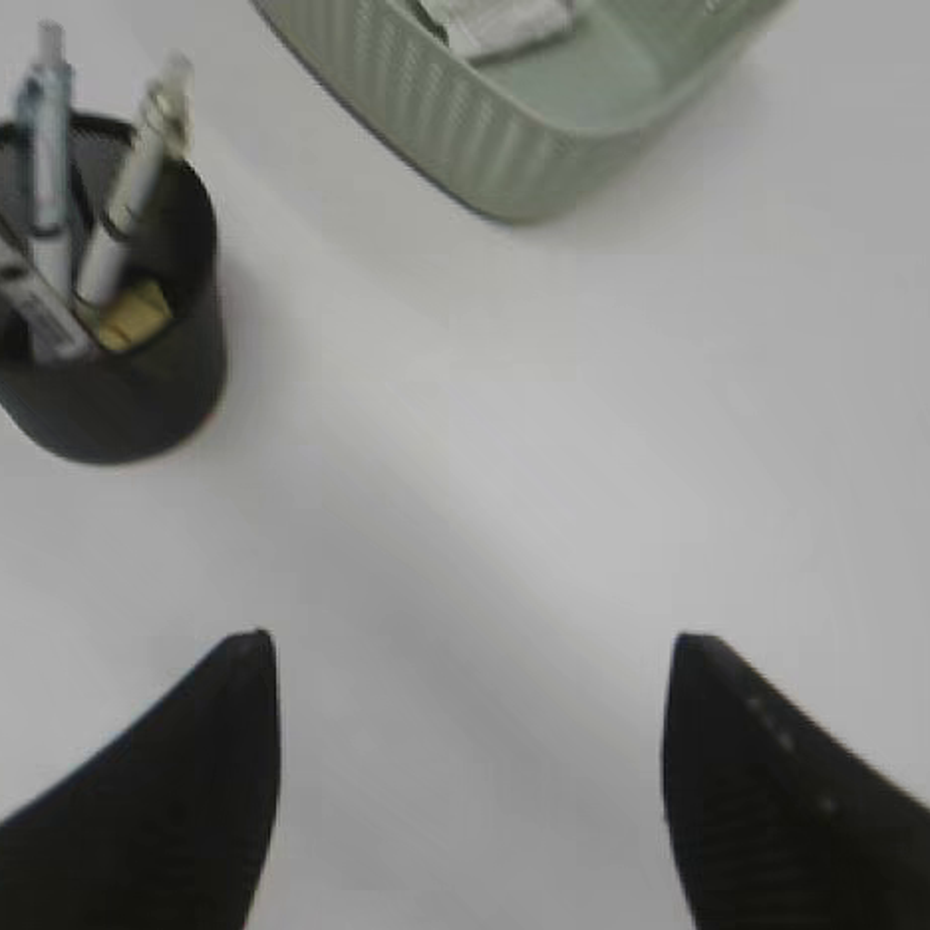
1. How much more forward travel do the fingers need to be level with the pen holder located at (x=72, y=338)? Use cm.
18.9 centimetres
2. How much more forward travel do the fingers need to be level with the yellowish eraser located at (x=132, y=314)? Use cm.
21.7 centimetres
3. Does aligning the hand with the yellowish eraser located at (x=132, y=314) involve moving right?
no
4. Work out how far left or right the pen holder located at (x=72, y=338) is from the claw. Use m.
0.118 metres left
